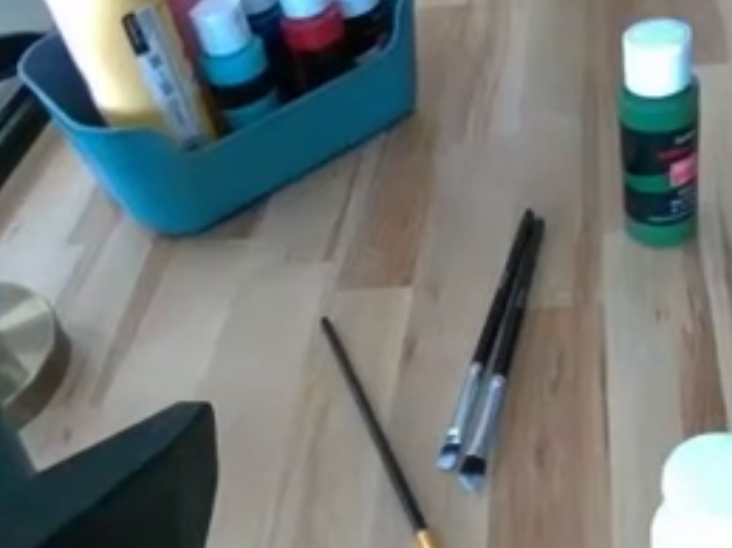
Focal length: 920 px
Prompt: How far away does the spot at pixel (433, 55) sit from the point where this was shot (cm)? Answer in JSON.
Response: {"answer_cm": 59.7}

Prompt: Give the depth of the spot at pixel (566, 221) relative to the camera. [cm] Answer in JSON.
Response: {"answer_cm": 44.1}

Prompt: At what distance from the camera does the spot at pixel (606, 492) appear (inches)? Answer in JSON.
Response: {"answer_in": 12.7}

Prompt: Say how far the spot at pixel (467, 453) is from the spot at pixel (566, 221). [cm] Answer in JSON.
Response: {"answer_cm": 14.7}

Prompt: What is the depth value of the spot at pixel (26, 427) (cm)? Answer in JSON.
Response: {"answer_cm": 41.9}

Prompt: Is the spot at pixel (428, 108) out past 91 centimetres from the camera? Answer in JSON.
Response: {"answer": false}

